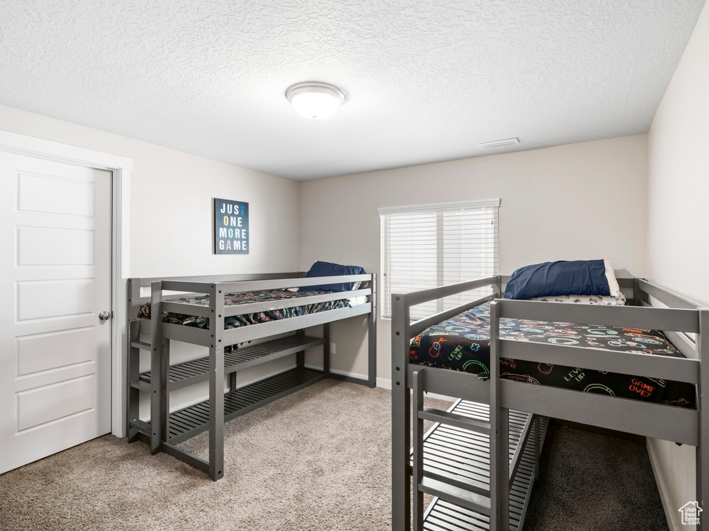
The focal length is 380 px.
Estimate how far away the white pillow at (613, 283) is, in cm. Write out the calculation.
Edge pixels: (609, 260), (614, 304)
Real span ≈ 29.2 cm
Span in the image = √((614 - 609)² + (304 - 260)²) = 44 px
Distance = focal length · real span / span in the image = 380 · 29.2 / 44 = 252.2 cm
